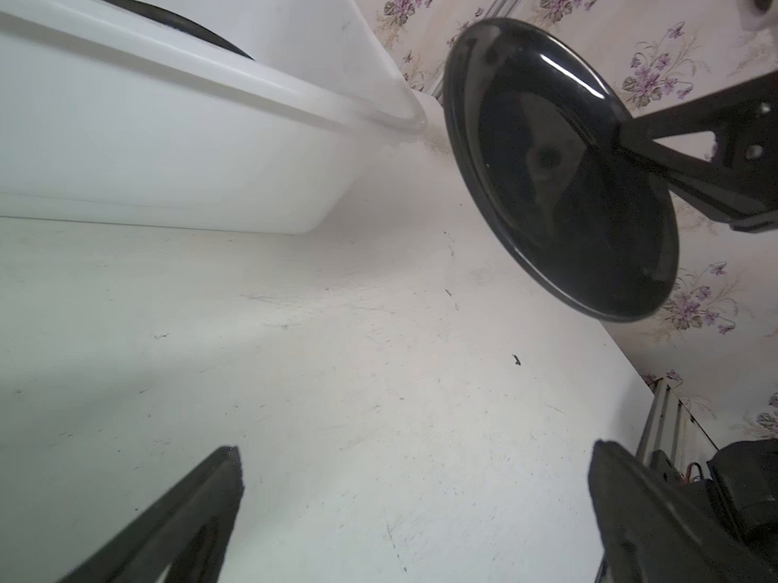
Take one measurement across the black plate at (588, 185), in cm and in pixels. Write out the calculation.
Real size: about 16.0 cm
Edges: (481, 22), (636, 319)
Apparent size = sqrt((636 - 481)^2 + (319 - 22)^2) = 335 px
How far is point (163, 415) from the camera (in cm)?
19.5
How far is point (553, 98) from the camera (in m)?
0.217
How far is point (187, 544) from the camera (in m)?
0.074
